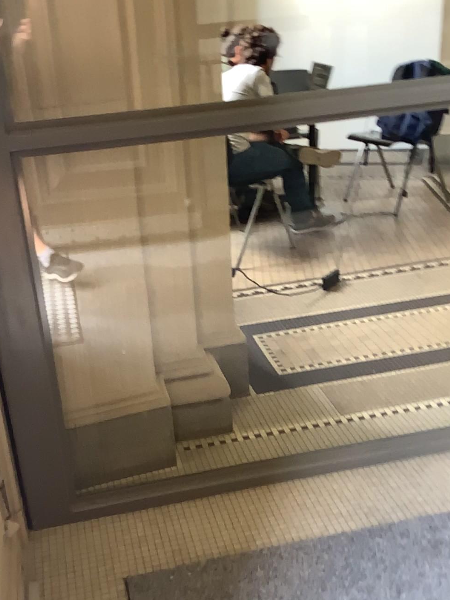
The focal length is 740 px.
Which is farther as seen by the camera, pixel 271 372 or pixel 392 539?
pixel 271 372

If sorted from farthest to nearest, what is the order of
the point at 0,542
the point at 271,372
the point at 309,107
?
the point at 271,372
the point at 309,107
the point at 0,542

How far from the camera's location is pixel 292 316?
3.49 m

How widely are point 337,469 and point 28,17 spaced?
1613 millimetres

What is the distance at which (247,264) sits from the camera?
4.07 metres

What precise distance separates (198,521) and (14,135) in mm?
1218

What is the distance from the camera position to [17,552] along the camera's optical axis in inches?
76.7

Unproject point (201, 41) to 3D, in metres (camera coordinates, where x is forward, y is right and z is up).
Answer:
(2.39, -0.08, 0.82)

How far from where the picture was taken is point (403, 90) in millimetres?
2020

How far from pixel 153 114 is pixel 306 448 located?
3.98 ft

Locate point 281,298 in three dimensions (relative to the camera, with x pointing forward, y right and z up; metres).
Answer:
(3.67, 0.28, 0.00)

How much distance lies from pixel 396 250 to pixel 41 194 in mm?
2669

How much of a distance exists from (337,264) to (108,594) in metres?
2.53

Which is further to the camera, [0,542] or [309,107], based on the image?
[309,107]

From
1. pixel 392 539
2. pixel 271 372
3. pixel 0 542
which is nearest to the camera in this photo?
pixel 0 542

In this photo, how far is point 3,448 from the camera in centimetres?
196

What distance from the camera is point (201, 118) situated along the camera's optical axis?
6.21ft

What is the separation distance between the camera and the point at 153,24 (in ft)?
7.12

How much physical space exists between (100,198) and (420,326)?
179 cm

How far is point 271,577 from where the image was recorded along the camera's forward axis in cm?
197

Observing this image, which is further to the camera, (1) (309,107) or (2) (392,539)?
(2) (392,539)

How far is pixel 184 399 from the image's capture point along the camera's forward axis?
2.52 meters

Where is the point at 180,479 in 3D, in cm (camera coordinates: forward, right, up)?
(235, -14, -58)
